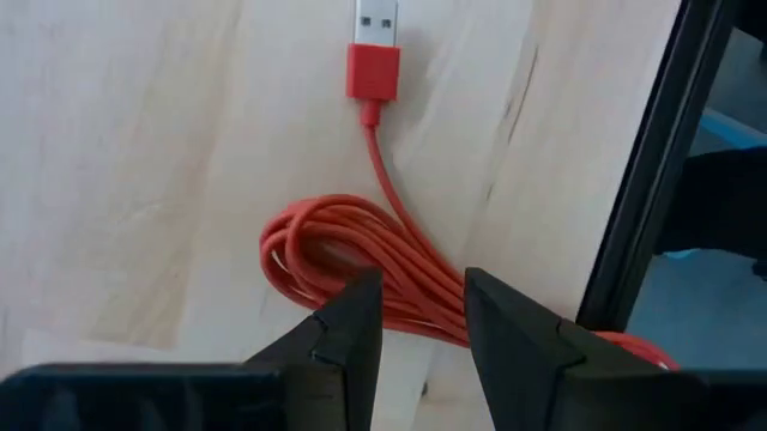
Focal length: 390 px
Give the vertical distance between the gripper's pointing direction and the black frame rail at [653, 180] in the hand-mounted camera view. up: 1.9 cm
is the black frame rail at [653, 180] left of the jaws no
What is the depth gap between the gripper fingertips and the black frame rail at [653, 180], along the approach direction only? 4.8 cm
